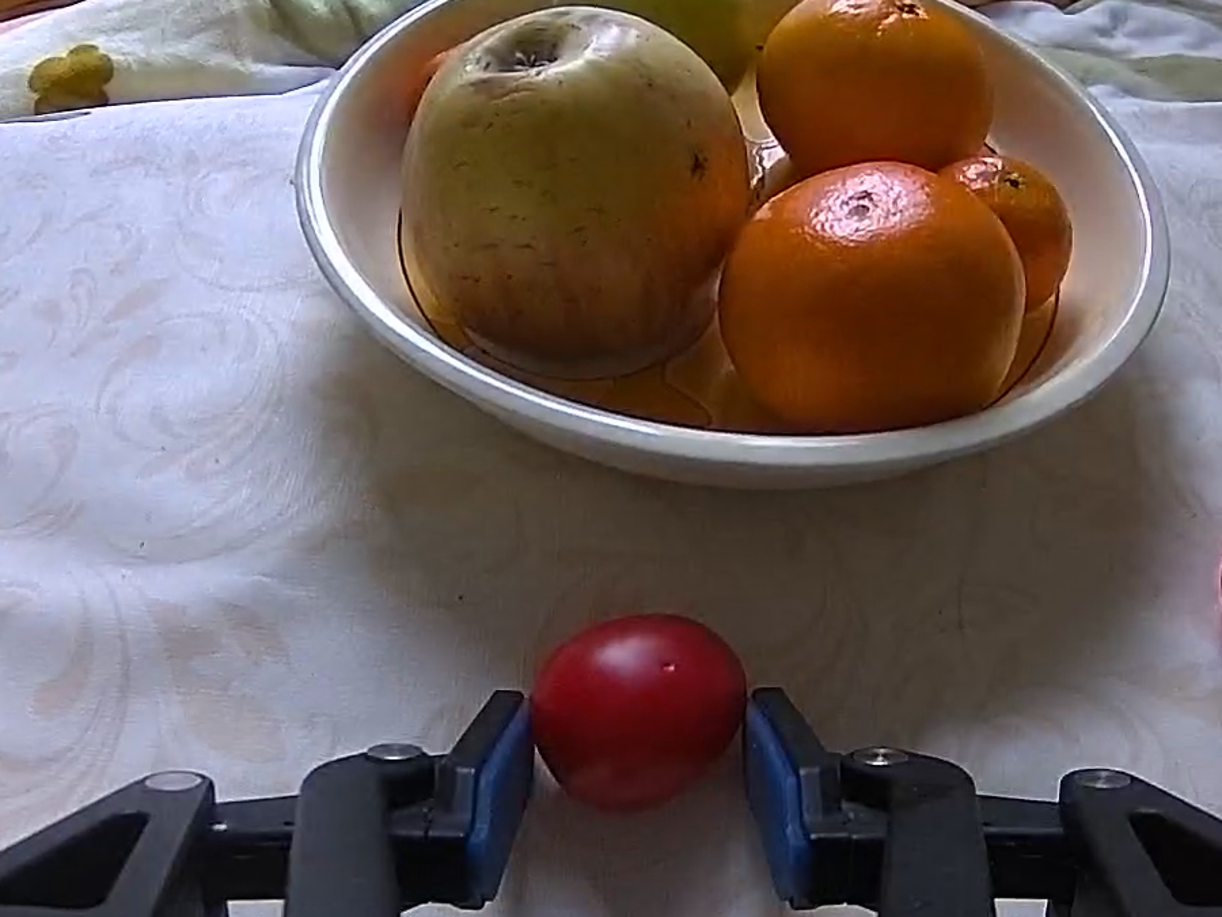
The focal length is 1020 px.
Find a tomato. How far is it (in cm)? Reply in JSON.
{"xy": [642, 700], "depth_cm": 13.7}
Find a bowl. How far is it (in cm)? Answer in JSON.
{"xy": [1050, 124], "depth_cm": 23.4}
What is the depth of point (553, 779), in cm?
15.8
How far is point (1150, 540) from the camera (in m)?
0.189
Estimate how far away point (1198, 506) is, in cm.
19.4
